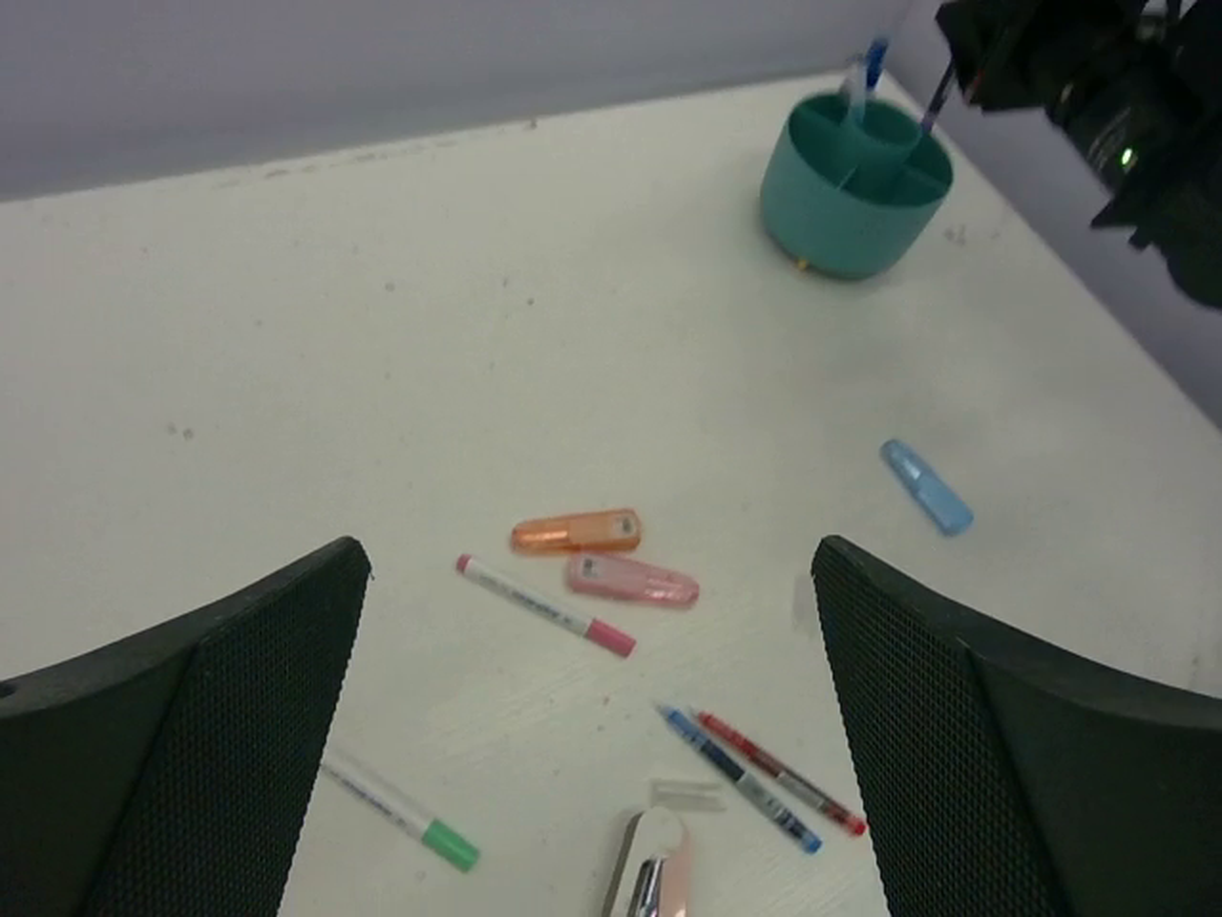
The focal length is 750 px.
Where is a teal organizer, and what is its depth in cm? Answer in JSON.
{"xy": [850, 191], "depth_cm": 61.8}
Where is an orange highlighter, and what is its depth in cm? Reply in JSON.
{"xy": [613, 530], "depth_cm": 49.1}
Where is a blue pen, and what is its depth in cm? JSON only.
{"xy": [774, 810], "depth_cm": 43.1}
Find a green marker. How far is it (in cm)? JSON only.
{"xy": [409, 816], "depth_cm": 39.2}
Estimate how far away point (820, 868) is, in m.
0.424
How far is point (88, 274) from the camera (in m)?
0.530
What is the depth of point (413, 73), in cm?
65.2
